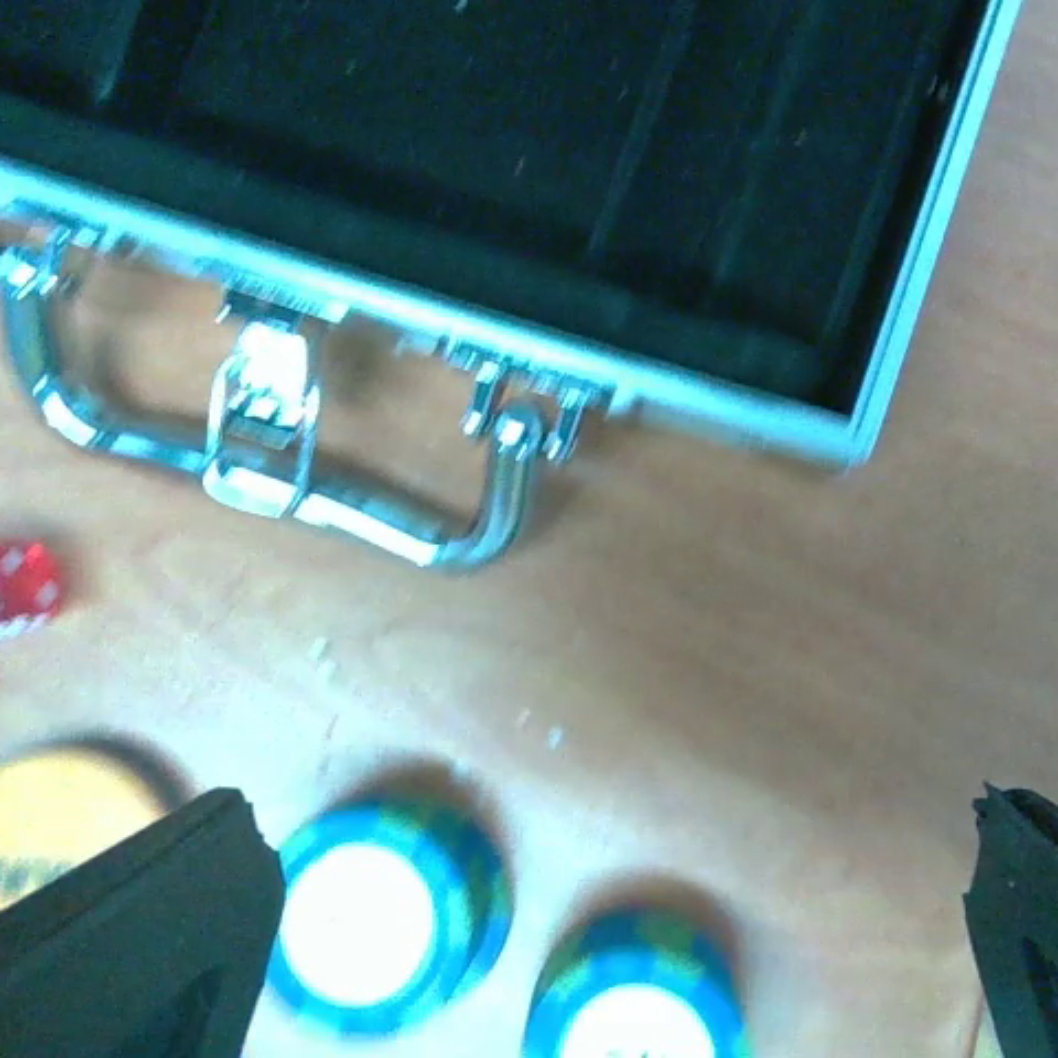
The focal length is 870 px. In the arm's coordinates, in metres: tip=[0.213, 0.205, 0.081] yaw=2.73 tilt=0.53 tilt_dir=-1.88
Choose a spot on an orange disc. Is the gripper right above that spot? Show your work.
Orange disc: pixel (25, 834)
Where the gripper would land: (642, 730)
Offset right in the image ~ -0.119 m
Offset up in the image ~ -0.022 m
Image right, in the arm's axes = (cos(yaw), sin(yaw)) = (cos(2.73), sin(2.73)) = (-0.916, 0.400)
Image up, in the arm's axes = (-sin(yaw), cos(yaw)) = (-0.400, -0.916)
Move = offset right * image right + offset up * image up = -0.119 * (-0.916, 0.400) + (-0.022) * (-0.400, -0.916) = (0.118, -0.027) m
Goal = tip + move = (0.213, 0.205) + (0.118, -0.027) = (0.331, 0.178) m
Length of the move = sqrt(0.118**2 + (-0.027)**2) = 0.121 m
Lined up (within 0.02 m)? 0.121 >= 0.02, so no
